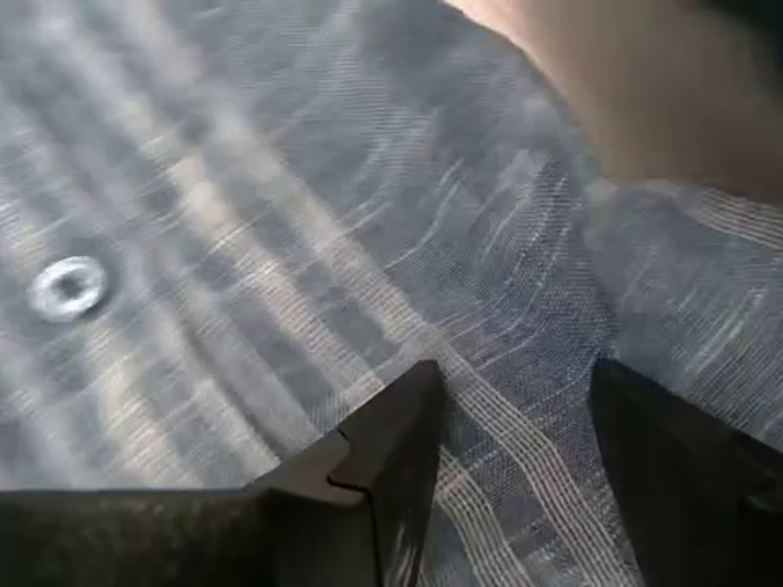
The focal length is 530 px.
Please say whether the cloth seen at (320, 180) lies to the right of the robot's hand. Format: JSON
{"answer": false}
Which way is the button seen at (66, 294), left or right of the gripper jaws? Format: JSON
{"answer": "left"}
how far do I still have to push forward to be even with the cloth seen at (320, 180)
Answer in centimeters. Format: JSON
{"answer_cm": 3.2}
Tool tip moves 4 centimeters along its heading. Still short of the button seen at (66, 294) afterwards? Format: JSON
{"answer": false}
